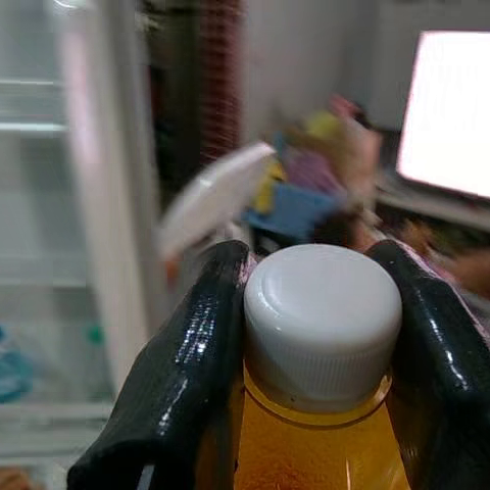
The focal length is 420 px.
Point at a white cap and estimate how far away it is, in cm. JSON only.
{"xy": [324, 305], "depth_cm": 7.0}
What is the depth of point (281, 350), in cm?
6.8
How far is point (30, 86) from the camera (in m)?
0.452
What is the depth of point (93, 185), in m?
0.487
